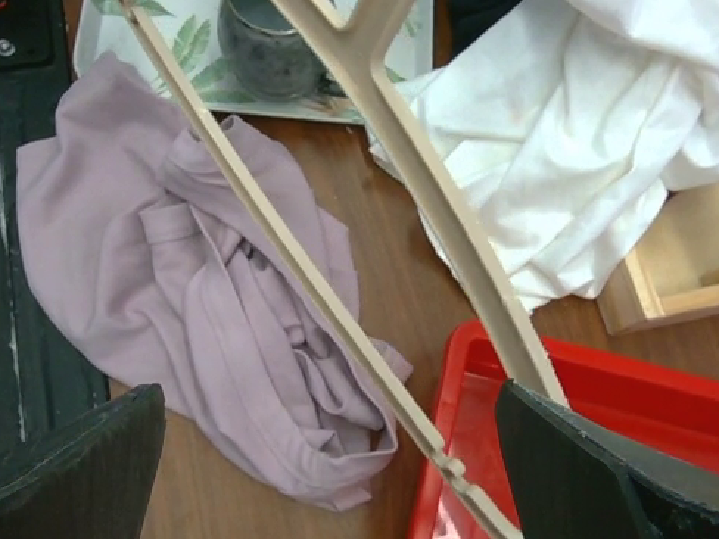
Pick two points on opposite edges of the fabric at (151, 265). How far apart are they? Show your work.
Actual span ≈ 34.8 cm
Edge pixels: (57, 131), (319, 504)
Apparent span = sqrt((319 - 57)^2 + (504 - 131)^2) = 456 px
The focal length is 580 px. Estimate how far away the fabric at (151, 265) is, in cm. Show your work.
Distance = focal length * actual span / apparent span = 580 * 34.8 / 456 = 44.3 cm
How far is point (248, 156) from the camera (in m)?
0.42
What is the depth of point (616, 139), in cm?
41.6
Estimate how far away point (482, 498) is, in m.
0.26
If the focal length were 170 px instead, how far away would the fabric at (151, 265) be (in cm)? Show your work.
Distance = focal length * actual span / apparent span = 170 * 34.8 / 456 = 13.0 cm
